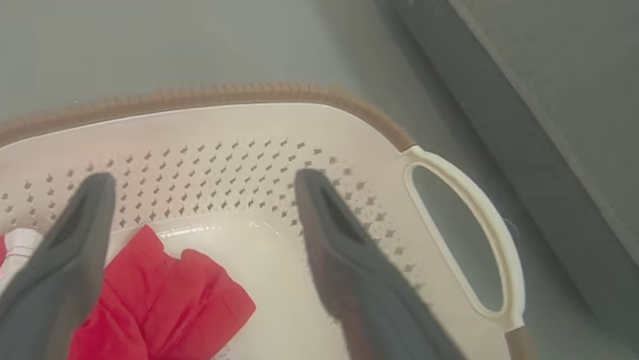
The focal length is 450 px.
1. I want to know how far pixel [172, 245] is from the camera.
About 353 millimetres.
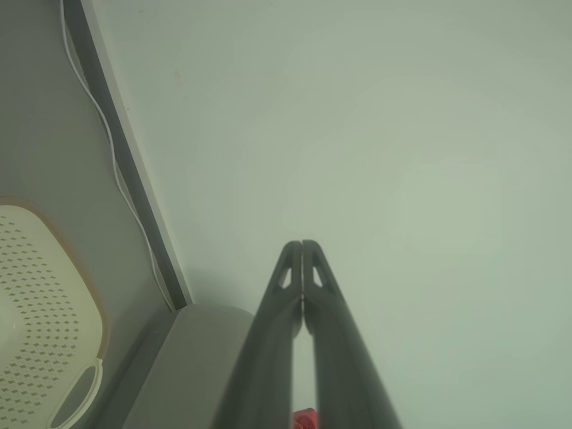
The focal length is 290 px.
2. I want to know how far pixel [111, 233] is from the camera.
About 725 millimetres.
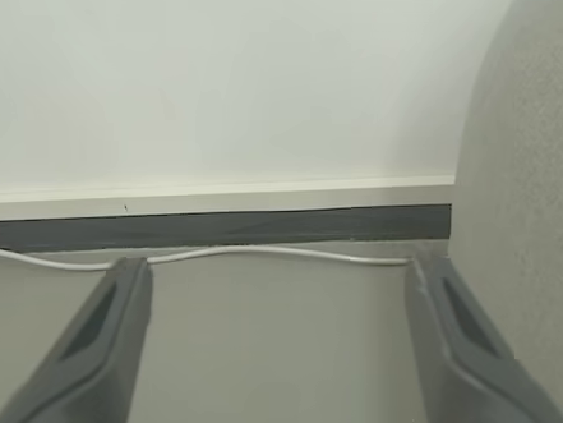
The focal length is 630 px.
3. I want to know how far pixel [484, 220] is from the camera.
About 333 millimetres.
